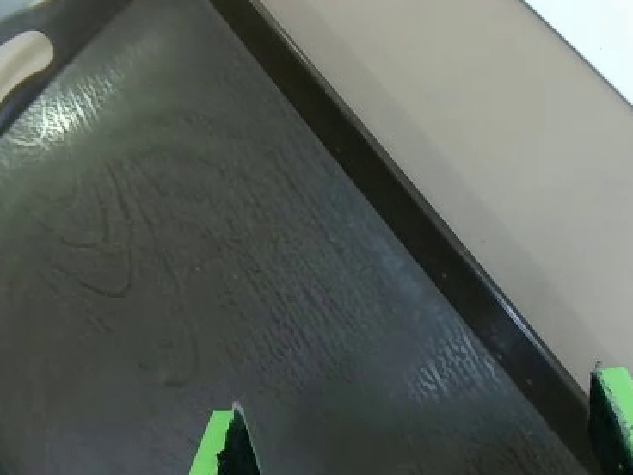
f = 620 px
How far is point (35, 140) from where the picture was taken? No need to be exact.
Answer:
Roughly 0.32 metres
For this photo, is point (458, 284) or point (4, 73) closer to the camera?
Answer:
Point (458, 284)
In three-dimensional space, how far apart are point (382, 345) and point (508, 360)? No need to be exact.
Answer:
Roughly 0.05 metres
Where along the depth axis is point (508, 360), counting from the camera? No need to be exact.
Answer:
Roughly 0.24 metres
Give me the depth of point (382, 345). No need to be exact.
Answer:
Roughly 0.25 metres
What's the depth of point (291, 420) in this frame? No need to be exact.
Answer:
Roughly 0.26 metres
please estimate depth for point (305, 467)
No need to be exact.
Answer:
Roughly 0.26 metres
